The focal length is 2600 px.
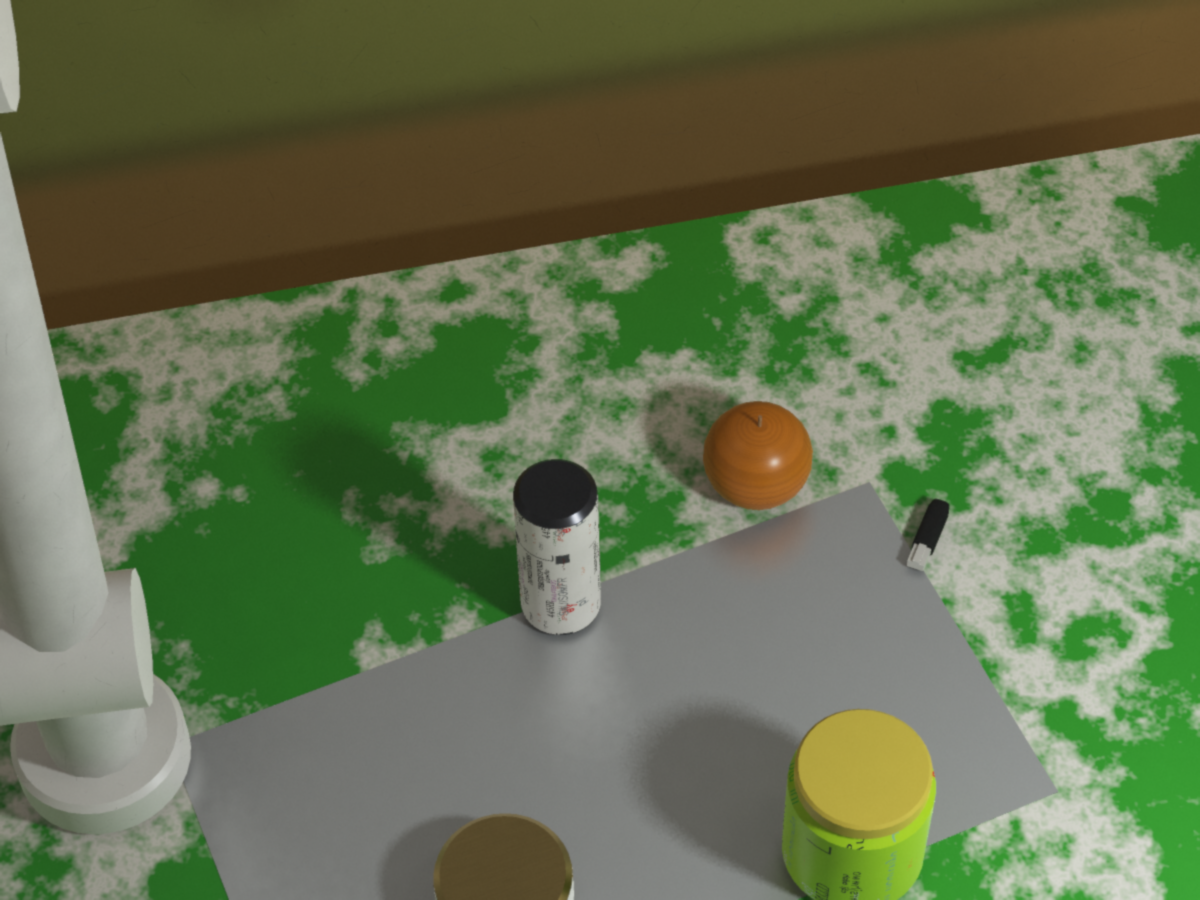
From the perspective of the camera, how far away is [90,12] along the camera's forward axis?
1.755m

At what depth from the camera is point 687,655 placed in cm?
170.8

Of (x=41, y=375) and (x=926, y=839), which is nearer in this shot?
(x=41, y=375)

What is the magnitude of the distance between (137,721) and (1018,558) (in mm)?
592

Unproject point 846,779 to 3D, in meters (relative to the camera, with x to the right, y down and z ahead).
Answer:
(0.145, 0.194, 1.531)

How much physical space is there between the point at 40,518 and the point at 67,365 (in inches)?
16.76

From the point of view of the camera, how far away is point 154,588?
174.6 cm

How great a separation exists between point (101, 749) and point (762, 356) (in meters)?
0.553

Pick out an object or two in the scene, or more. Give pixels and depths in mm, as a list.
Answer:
- jar (858, 807): 1520 mm
- plug (928, 533): 1744 mm

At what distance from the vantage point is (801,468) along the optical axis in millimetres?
1737

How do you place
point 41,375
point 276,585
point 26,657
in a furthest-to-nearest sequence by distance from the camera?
1. point 276,585
2. point 26,657
3. point 41,375

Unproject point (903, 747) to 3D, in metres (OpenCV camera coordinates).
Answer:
(0.180, 0.177, 1.543)

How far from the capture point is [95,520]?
1.779m

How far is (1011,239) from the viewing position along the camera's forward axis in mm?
1913

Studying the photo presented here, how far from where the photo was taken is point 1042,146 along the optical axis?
2.077m

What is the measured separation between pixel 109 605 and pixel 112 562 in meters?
0.239

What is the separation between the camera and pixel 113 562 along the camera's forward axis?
1.759 meters

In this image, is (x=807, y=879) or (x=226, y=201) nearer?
(x=807, y=879)
